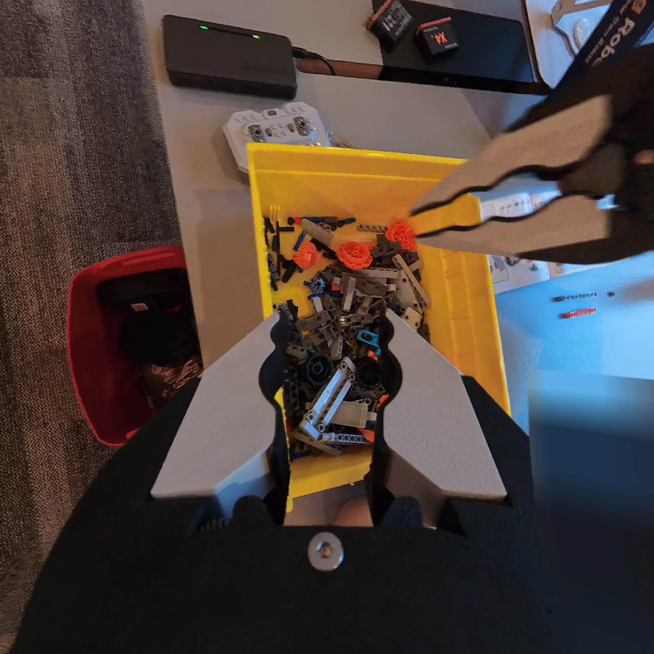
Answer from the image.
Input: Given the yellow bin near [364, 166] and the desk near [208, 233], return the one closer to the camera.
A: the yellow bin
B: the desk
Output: A
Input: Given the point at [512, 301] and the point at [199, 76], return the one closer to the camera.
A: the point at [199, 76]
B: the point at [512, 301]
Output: A
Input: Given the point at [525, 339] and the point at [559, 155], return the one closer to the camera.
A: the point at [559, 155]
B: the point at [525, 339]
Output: A
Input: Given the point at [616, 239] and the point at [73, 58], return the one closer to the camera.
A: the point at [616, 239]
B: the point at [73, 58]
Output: A
